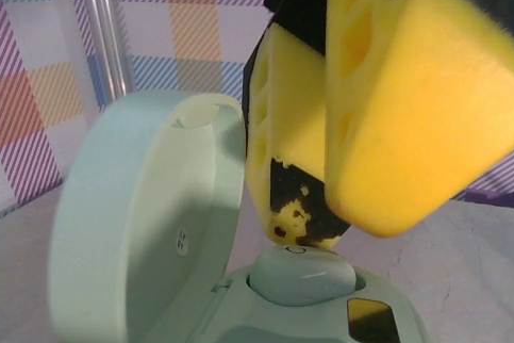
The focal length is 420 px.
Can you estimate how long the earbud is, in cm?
2.1
